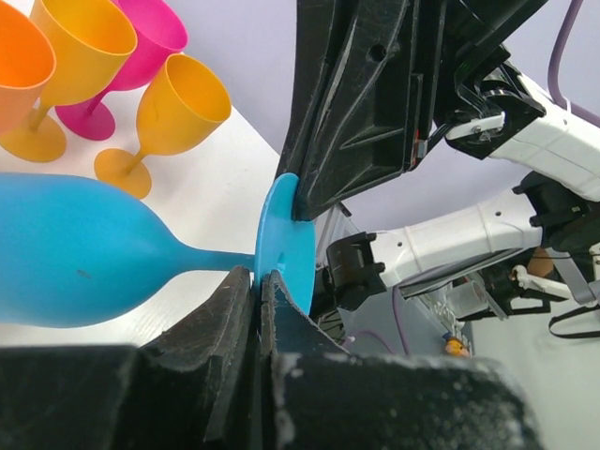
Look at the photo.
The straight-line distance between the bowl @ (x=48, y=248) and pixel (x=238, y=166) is 567 mm.
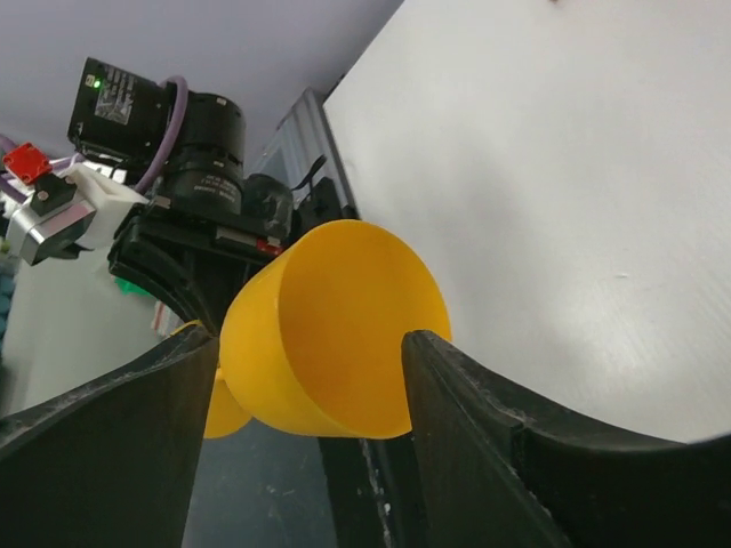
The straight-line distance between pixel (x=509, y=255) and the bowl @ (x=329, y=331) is 274 mm.
